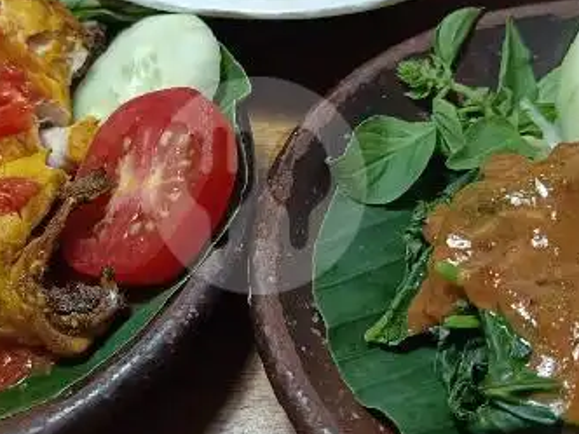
Question: If you measured the tomato slice at (154,189) with a tape, what would you get along its longest side? (Unit: inches) Round it.
Answer: 2 inches

Question: Measured side to side, is the tomato slice at (154,189) larger than 0.8 inches?
Options: No | Yes
Answer: Yes

Question: is the basil leaf at (384,159) over 0.4 inches wide
Options: Yes | No
Answer: Yes

Question: Camera distance of the cucumber slice at (150,63)?
Options: 59 inches | 33 inches | 19 inches
Answer: 19 inches

